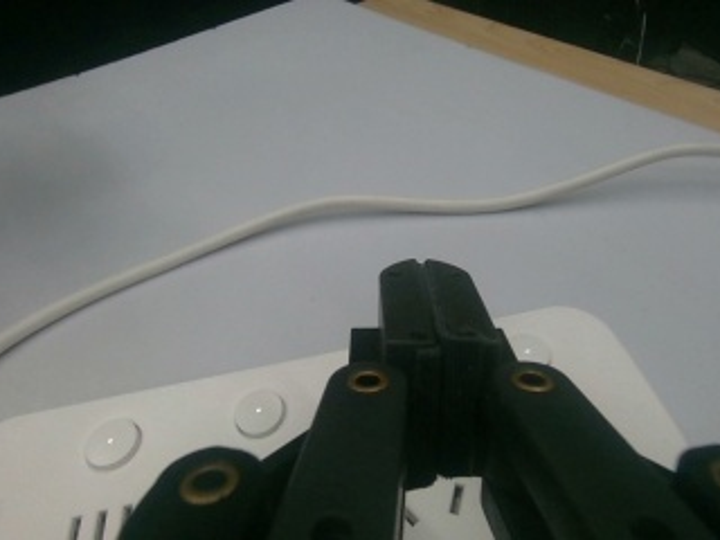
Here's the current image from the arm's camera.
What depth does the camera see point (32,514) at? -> 13.1 cm.
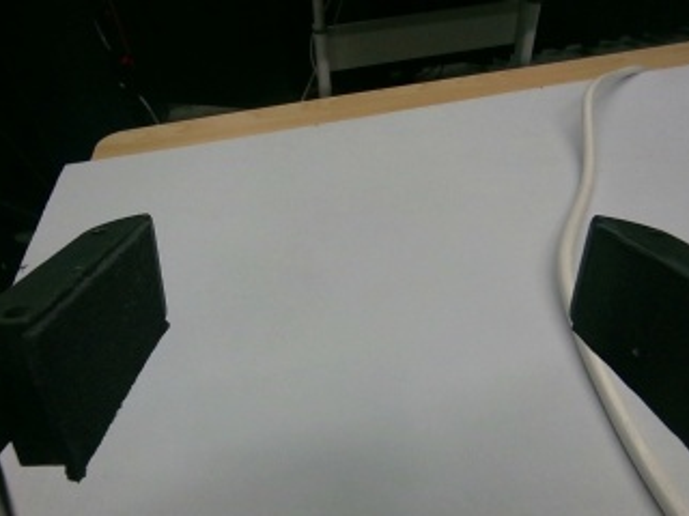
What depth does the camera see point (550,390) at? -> 19.0 cm.
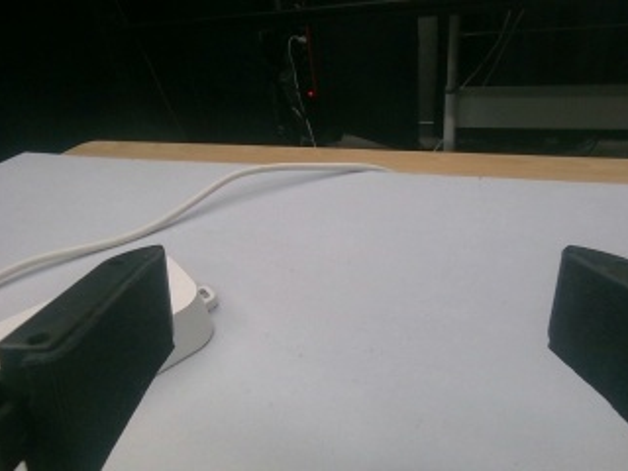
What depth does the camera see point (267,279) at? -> 28.7 cm.
